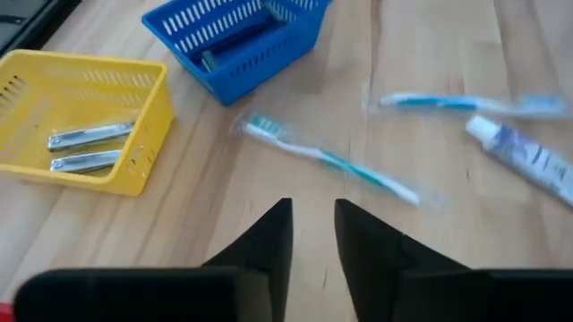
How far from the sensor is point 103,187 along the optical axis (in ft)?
0.667

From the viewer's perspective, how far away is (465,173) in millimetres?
245

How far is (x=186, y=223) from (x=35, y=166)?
0.154m

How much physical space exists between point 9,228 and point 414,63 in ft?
1.333

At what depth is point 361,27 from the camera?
340mm

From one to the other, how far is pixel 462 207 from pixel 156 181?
0.846 feet

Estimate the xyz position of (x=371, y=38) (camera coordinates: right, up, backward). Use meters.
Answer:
(0.094, 0.144, -0.330)

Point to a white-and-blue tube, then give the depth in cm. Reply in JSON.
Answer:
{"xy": [524, 156], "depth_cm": 23.2}

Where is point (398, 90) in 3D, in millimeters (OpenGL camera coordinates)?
(111, 74, -291)

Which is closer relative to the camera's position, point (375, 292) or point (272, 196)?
point (375, 292)

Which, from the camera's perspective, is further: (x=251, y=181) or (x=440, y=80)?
(x=440, y=80)

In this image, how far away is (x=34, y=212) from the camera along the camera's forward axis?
0.801 feet

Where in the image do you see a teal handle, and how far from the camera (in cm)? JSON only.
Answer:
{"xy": [331, 159], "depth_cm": 24.7}

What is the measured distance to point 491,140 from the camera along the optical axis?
0.242 metres

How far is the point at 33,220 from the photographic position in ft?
0.789

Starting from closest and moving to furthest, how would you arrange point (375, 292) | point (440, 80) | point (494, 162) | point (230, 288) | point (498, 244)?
point (230, 288), point (375, 292), point (498, 244), point (494, 162), point (440, 80)

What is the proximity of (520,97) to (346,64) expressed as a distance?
0.172 meters

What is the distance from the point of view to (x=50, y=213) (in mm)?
243

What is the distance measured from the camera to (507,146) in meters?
0.236
